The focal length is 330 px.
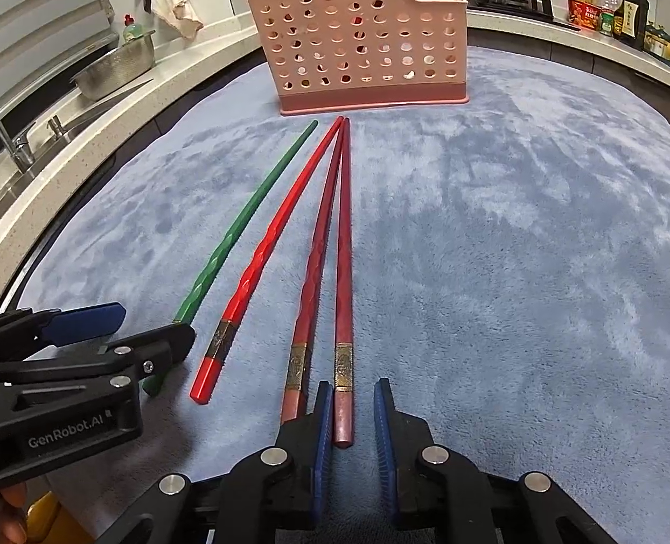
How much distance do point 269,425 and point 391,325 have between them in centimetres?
6.4

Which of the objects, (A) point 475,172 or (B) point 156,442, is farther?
(A) point 475,172

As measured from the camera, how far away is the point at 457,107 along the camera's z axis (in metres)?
0.25

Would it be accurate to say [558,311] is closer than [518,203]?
Yes

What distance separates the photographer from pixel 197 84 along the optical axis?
1.643ft

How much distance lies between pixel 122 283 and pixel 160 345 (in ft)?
0.33

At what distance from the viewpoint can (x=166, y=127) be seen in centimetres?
47.0

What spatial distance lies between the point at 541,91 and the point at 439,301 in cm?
30.6

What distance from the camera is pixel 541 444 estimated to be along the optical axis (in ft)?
0.29

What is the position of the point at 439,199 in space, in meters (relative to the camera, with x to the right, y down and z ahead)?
(0.058, -0.042, 0.180)

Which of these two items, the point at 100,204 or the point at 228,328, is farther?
the point at 100,204

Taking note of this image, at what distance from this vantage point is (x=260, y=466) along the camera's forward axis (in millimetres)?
67

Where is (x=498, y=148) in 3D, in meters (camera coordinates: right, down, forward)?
(0.112, -0.090, 0.203)

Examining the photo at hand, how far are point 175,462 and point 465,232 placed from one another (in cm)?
17.4

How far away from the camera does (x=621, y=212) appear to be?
0.15 meters

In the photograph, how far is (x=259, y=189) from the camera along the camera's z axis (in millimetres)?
219

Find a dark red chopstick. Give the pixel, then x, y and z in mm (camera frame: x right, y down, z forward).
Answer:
(344, 282), at (4, 5, 151)

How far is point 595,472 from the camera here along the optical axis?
0.246 feet
